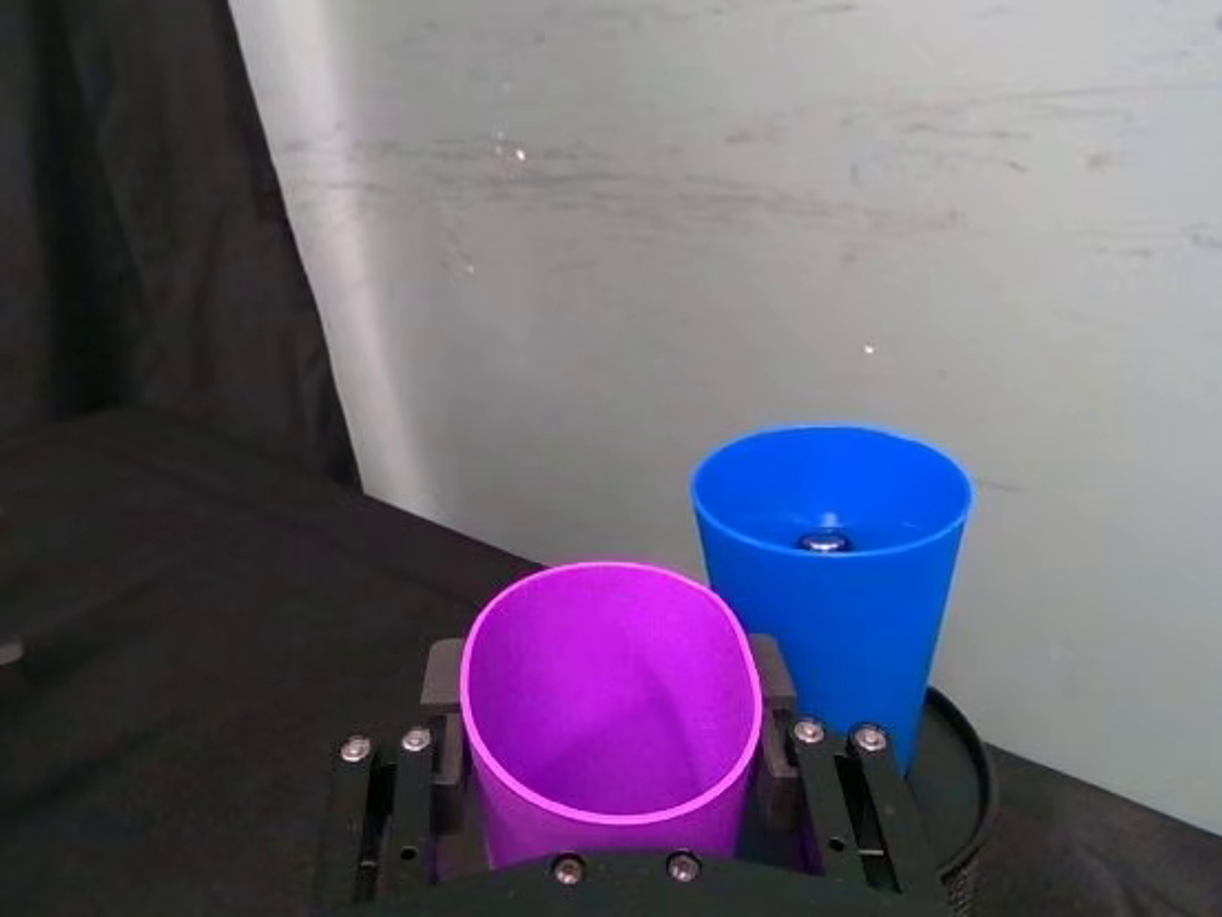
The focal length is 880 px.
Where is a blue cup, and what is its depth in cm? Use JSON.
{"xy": [831, 523], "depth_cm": 23.6}
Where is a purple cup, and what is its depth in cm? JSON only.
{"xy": [609, 683], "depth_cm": 17.1}
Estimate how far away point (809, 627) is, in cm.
18.9
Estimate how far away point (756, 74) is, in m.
0.62
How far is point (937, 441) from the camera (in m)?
0.64
